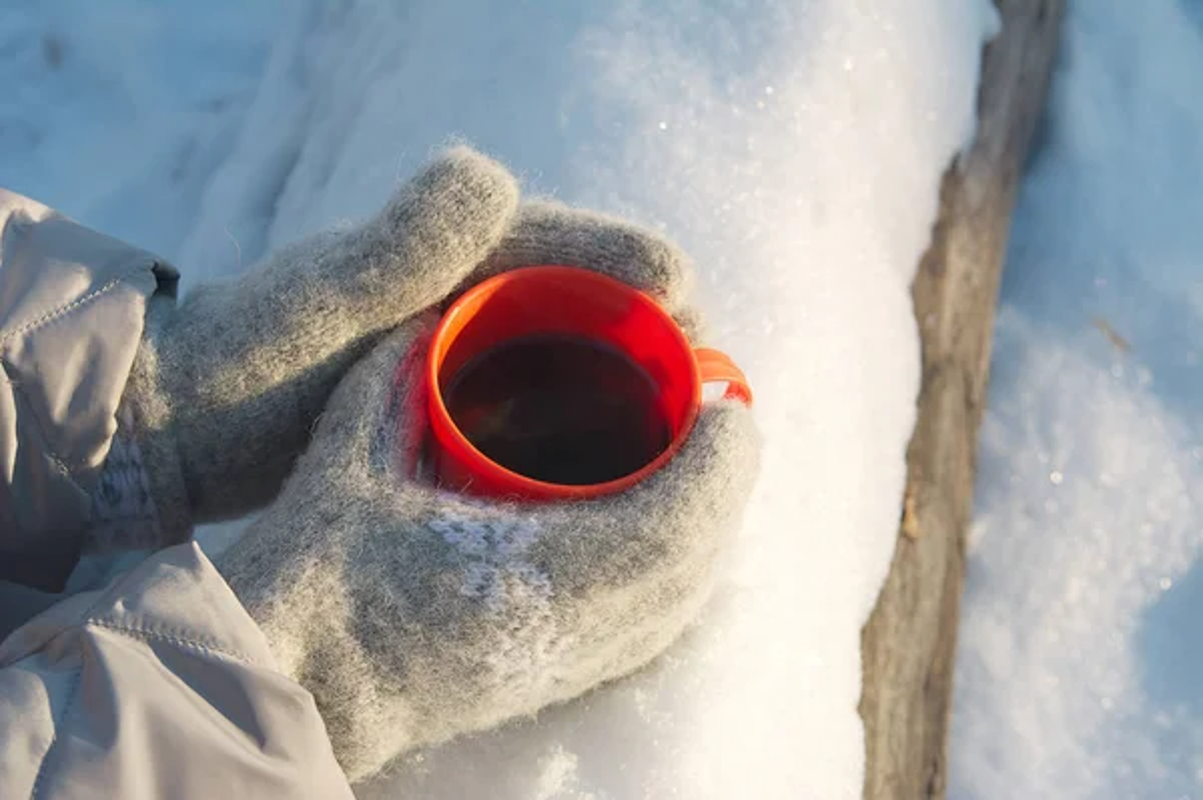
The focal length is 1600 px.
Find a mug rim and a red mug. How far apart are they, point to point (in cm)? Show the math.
Mug rim: pixel (508, 474), depth ≈ 46.0 cm
Red mug: pixel (566, 319), depth ≈ 50.7 cm
Offset across the image ≈ 4.9 cm
Depth offset = 50.7 − 46.0 = 4.7 cm
Straight-line distance = √(offset across the image² + depth offset²) = √(4.9² + 4.7²) = 6.8 cm
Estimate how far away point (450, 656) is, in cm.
46.3
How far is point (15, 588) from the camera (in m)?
0.52
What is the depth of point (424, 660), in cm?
46.4
